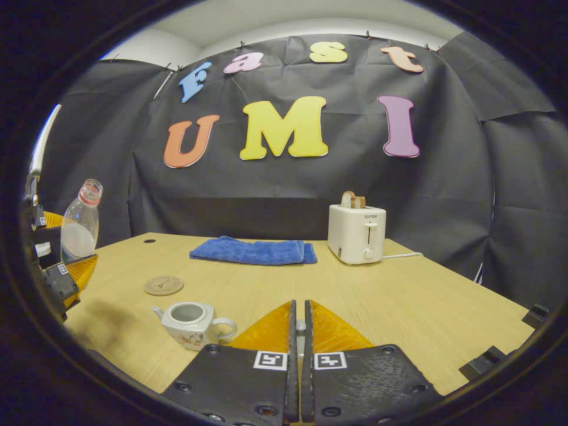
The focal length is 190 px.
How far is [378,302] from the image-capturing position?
271mm

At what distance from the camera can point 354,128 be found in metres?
0.633

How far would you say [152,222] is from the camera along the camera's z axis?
2.732 feet

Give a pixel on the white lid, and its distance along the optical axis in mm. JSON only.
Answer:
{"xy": [300, 325], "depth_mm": 101}

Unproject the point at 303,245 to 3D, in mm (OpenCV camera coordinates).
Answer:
(61, 115, 585)

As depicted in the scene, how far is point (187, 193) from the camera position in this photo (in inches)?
30.86

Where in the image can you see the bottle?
(80, 222)

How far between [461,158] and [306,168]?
0.646m

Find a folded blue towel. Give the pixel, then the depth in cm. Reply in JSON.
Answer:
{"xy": [251, 251], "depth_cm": 54.2}

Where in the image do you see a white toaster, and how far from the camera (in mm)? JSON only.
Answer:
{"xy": [357, 234], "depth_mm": 458}

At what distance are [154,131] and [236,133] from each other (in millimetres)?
556

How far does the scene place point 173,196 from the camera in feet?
2.609

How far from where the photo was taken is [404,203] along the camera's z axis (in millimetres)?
620

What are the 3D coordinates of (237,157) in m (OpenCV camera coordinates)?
(-0.197, -0.260, 0.747)

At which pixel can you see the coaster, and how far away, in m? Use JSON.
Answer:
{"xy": [164, 285], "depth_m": 0.316}

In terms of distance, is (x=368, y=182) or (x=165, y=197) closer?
(x=368, y=182)

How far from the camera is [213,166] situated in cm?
76.7

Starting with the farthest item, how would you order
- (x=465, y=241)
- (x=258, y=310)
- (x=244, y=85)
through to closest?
(x=244, y=85) → (x=465, y=241) → (x=258, y=310)

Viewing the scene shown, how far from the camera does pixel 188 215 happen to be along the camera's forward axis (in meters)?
0.788

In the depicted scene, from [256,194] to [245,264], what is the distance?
336mm

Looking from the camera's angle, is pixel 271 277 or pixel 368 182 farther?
pixel 368 182

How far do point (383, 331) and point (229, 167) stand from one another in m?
0.784

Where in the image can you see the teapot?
(189,322)
